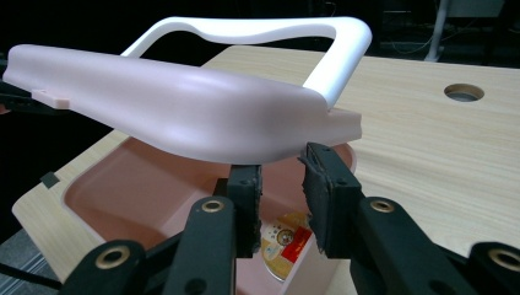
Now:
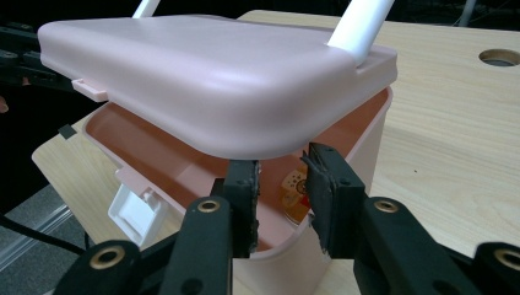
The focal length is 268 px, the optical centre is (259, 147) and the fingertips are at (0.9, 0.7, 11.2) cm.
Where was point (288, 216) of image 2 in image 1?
[270, 271]
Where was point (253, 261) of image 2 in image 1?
out of view
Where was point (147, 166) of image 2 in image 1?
[128, 222]
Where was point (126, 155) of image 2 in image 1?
[106, 218]
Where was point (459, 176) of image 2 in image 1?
[432, 217]
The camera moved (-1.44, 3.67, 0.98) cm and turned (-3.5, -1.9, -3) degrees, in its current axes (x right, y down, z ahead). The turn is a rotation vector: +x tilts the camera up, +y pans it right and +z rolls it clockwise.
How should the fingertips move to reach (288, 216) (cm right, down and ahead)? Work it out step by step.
In image 1: (270, 271)
Lens distortion: small
Corrected for the turn = (270, 271) rotated by (3.5, 1.9, 3) degrees = (273, 252)
Disparity in y = 252 - 216 = 36 px
Pixels from centre = 252 - 147 = 105 px
Depth = (focal length * move down - pixels from centre * move ahead) / disparity = (268 * 3.67 - 105 * 0.98) / 36 = (983.56 - 102.9) / 36 = 880.66 / 36 = 24.5 cm
Right of the camera = (x - centre x) * depth / focal length = (288 - 259) * 24.5 / 268 = 2.7 cm
Down from the camera = (y - centre y) * depth / focal length = (216 - 147) * 24.5 / 268 = 6.3 cm
From the fingertips = (right, down, depth) - fingertips = (2.7, 6.3, 24.5) - (0.9, 0.7, 11.2) = (1.8, 5.6, 13.3) cm
Between the fingers? no
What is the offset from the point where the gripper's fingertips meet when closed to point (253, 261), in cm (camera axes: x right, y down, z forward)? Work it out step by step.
In image 1: out of view, so can't triangulate
Estimated depth: about 10.5 cm
Right of the camera = (x - centre x) * depth / focal length = (253 - 259) * 10.5 / 268 = -0.2 cm
Down from the camera = (y - centre y) * depth / focal length = (261 - 147) * 10.5 / 268 = 4.5 cm
From the fingertips = (right, down, depth) - fingertips = (-0.2, 4.5, 10.5) - (0.9, 0.7, 11.2) = (-1.1, 3.8, -0.7) cm
Between the fingers? no
